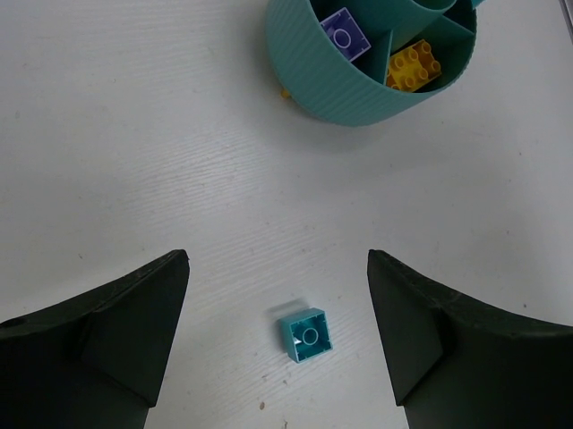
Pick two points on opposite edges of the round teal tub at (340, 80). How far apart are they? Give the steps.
Actual size ≈ 14.6 cm
Edge pixels: (270, 63), (468, 63)
Size in the image = 468 - 270 = 198 px
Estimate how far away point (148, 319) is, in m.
0.109
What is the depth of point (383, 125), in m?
0.341
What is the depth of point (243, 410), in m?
0.267
